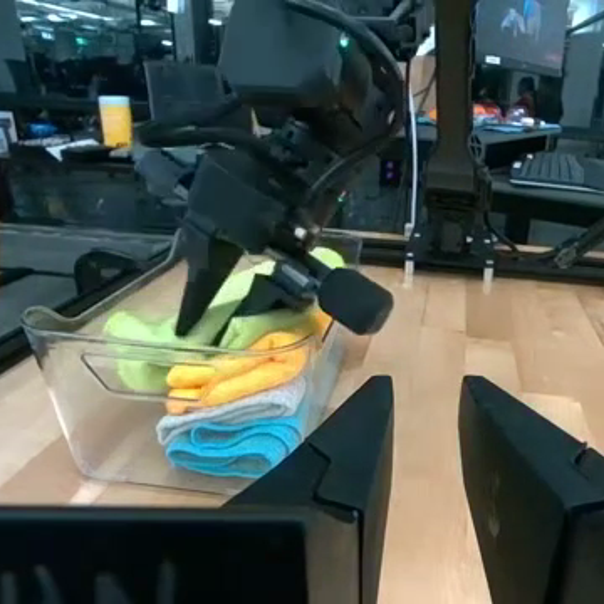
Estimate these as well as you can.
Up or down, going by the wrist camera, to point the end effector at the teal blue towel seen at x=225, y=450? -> down
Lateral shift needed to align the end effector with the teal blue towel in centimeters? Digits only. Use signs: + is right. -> -10.8
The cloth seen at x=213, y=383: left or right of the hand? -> left
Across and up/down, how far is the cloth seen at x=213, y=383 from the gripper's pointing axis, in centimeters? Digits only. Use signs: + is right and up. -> -11.5, -10.4
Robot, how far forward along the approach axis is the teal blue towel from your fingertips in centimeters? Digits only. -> 19.2
